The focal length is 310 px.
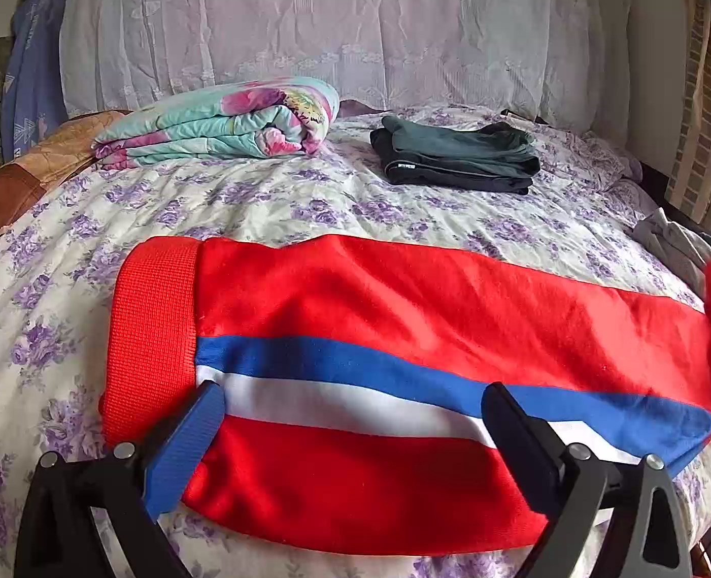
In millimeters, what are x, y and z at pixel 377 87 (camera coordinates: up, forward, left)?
(557, 733, -63)

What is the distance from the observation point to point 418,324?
0.422 feet

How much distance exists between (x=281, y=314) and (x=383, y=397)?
5.0 cm

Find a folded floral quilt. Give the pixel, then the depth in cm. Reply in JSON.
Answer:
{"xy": [223, 117], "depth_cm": 41.3}

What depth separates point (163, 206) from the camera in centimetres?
28.1

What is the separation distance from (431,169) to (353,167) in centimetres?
11.6

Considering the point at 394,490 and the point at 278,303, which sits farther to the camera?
the point at 278,303

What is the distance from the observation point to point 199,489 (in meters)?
0.08

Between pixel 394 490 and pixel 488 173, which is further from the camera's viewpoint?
pixel 488 173

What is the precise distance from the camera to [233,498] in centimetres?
7.8

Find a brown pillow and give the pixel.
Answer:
(9, 189)

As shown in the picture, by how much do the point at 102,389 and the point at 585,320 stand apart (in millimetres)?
257

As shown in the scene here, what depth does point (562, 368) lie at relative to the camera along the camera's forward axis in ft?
0.43

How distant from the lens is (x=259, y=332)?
113 millimetres

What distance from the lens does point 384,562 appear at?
72 millimetres

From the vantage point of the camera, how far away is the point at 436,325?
0.433 feet

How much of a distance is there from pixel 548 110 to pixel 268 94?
0.81 metres

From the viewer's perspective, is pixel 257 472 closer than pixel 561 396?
Yes

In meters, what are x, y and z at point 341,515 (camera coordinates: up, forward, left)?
(-0.070, 0.079, 0.004)
